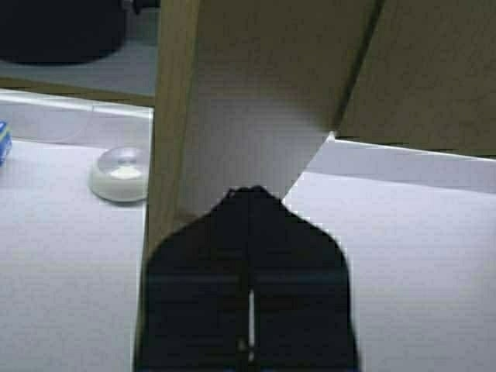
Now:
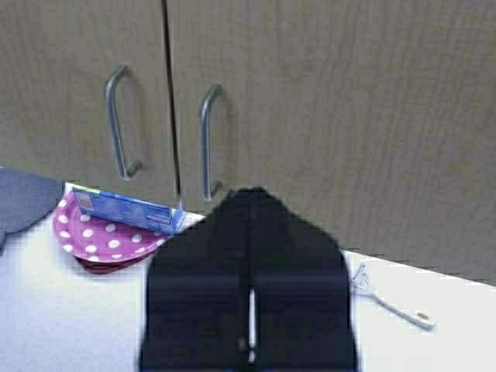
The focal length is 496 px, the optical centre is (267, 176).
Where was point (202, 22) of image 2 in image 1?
out of view
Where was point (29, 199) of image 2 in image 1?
out of view
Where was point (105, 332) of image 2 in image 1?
out of view
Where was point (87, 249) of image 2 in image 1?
out of view
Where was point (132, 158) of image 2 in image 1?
out of view
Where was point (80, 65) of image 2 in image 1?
out of view
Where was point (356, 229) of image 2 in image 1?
[137, 95]
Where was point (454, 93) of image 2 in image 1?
out of view
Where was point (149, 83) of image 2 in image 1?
out of view
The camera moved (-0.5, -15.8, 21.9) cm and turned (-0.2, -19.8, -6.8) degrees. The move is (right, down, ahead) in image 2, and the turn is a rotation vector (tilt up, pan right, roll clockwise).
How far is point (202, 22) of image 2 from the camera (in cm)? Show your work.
Same point in image 1: out of view, so can't triangulate
Depth ≈ 34.5 cm
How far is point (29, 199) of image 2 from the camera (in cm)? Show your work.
Same point in image 1: out of view, so can't triangulate
Depth ≈ 85.2 cm
